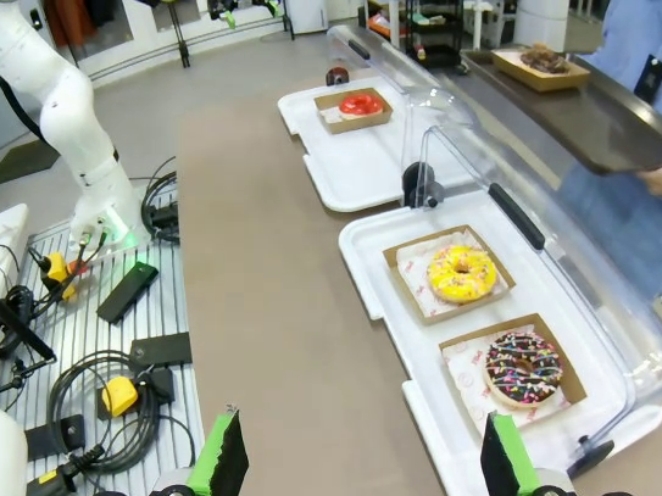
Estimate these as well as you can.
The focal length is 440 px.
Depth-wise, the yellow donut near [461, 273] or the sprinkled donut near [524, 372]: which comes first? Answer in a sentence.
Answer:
In this photo, of the yellow donut near [461, 273] and the sprinkled donut near [524, 372], the one closer to the camera is the sprinkled donut.
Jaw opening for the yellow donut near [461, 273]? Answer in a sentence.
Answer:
The estimated width of the yellow donut near [461, 273] is 9.2 cm.
